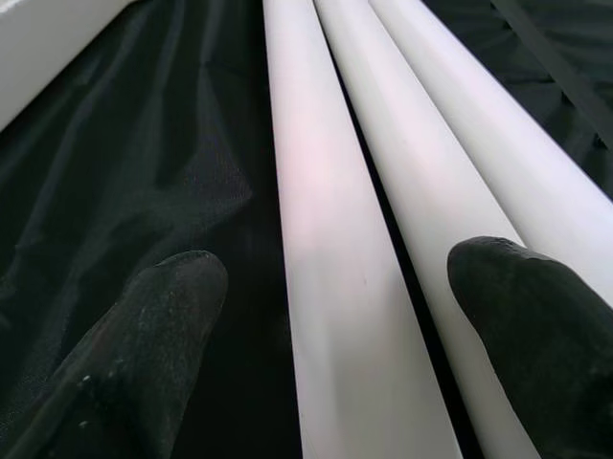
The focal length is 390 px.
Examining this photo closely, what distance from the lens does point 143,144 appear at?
0.618 ft

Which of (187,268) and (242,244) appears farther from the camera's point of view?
(242,244)

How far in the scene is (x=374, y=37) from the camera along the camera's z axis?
0.679 feet

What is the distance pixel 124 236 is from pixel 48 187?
4.2 cm

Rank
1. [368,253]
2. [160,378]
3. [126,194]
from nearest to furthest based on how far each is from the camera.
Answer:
[160,378] → [368,253] → [126,194]

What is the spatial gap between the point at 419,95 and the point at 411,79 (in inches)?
0.54

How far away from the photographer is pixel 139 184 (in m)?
0.177

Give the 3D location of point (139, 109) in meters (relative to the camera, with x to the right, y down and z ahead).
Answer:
(-0.087, -0.059, 0.202)

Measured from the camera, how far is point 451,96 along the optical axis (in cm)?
18.1

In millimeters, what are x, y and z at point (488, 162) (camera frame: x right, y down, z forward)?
(73, -25, 155)

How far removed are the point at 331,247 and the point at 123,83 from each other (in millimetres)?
163

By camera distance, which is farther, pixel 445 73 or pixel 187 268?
pixel 445 73

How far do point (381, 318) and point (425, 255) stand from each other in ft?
0.097

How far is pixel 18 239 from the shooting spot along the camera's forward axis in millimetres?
154

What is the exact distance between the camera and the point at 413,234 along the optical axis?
0.444ft

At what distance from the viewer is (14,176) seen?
17.2cm

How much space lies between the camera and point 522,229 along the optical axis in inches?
5.26

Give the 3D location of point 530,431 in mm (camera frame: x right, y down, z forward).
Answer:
(40, 38, 69)

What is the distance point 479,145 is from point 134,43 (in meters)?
0.201

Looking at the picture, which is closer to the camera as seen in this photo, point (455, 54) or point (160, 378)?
point (160, 378)

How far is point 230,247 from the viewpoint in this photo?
0.525ft

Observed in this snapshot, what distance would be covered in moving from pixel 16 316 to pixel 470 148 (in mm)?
185

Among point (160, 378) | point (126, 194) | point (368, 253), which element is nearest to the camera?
point (160, 378)
